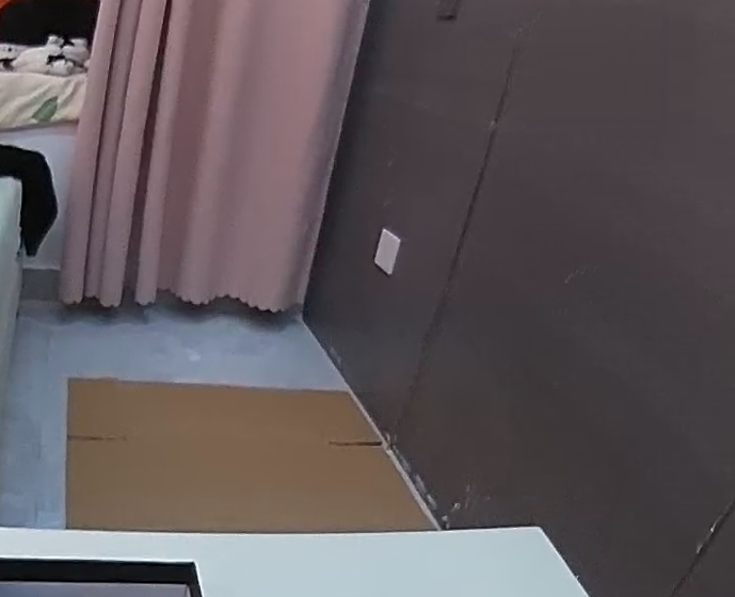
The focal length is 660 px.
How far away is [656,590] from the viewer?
28.71 inches

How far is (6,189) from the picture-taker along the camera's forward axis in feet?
3.583

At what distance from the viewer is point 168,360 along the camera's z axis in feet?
4.964

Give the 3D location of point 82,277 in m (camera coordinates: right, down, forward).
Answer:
(-0.711, -0.077, 1.570)

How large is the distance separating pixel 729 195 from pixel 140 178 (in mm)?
1311

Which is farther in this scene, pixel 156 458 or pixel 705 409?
pixel 156 458

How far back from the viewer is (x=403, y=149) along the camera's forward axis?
4.982ft

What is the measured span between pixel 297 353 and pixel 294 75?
0.737m

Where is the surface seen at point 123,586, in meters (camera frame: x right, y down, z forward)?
(-0.115, 0.135, 0.273)

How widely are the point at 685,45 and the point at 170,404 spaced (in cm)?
118.1

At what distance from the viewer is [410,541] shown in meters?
0.435

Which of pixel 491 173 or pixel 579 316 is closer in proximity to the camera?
pixel 579 316

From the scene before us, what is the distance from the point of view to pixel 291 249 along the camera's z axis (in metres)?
1.783

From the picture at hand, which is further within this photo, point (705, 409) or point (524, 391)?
point (524, 391)

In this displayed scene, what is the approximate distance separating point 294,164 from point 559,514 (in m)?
1.111

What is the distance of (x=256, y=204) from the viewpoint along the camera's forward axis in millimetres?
1722

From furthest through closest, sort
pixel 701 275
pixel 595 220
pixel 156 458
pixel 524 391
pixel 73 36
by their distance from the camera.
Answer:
pixel 73 36 > pixel 156 458 > pixel 524 391 > pixel 595 220 > pixel 701 275

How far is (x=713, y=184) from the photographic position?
0.760 meters

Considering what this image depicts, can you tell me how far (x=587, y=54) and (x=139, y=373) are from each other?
3.750ft

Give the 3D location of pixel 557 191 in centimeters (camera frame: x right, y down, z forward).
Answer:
(31.0, -18.6, 103.8)

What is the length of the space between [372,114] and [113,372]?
0.915m

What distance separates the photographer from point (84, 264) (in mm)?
1570

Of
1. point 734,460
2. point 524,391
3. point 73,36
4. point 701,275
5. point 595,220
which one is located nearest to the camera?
point 734,460
